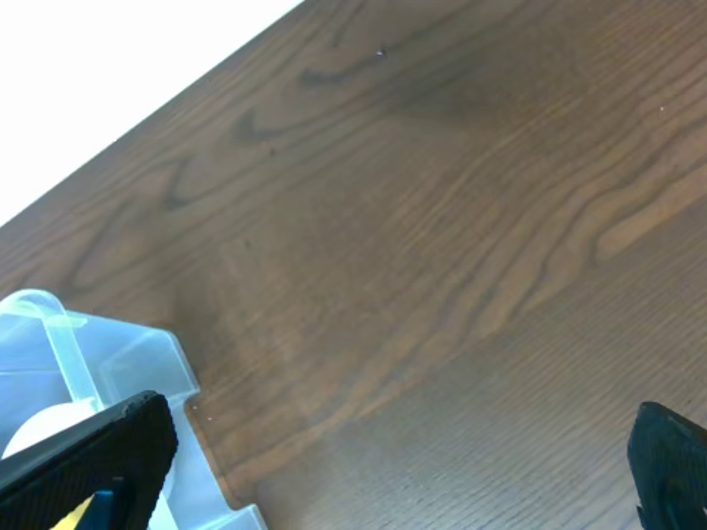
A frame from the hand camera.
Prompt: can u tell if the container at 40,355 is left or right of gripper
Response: Left.

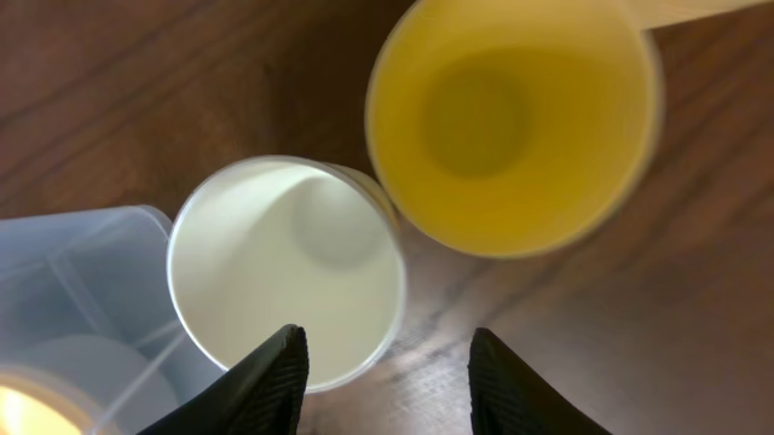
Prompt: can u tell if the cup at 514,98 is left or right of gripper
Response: Right.

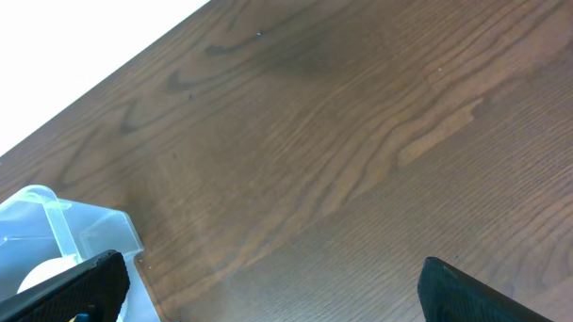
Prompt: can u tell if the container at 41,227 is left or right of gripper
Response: Left.

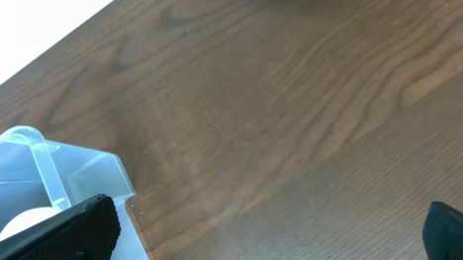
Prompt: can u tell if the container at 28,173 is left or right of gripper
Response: Left.

